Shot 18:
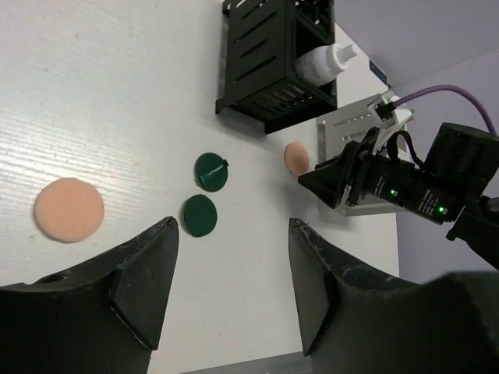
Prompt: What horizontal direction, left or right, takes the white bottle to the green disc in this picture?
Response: Left

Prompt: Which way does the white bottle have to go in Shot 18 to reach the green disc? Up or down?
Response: Down

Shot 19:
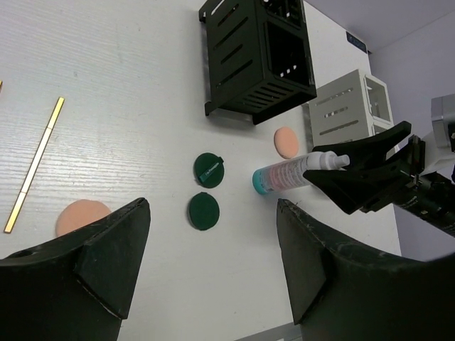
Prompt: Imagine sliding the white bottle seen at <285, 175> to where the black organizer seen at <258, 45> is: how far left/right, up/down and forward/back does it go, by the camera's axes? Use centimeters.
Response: 4.9 centimetres to the left, then 16.1 centimetres up, then 7.0 centimetres back

